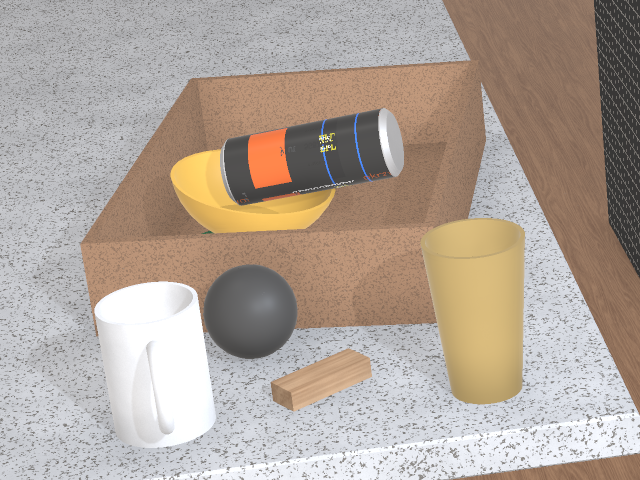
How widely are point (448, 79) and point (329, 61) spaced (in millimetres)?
318

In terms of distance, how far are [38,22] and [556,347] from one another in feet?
3.670

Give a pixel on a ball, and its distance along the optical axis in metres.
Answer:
(250, 311), 1.390 metres

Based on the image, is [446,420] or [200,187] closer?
[446,420]

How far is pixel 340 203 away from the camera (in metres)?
1.683

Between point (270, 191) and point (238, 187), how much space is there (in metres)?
0.025

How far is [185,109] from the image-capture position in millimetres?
1758

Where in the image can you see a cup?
(479, 305)

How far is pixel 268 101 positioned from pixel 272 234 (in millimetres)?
380

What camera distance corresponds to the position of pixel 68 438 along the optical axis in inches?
53.09

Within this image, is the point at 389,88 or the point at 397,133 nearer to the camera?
the point at 397,133

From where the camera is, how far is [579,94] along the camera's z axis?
3.998 metres

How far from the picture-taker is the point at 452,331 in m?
1.306

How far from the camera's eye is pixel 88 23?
7.582ft

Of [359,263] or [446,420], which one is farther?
[359,263]

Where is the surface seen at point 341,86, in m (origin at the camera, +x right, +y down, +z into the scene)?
(0.019, -0.136, 1.786)

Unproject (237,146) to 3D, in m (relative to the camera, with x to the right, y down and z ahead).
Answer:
(-0.063, -0.072, 1.542)

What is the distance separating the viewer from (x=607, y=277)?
316.7cm

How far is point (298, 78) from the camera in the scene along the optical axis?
1.789 metres
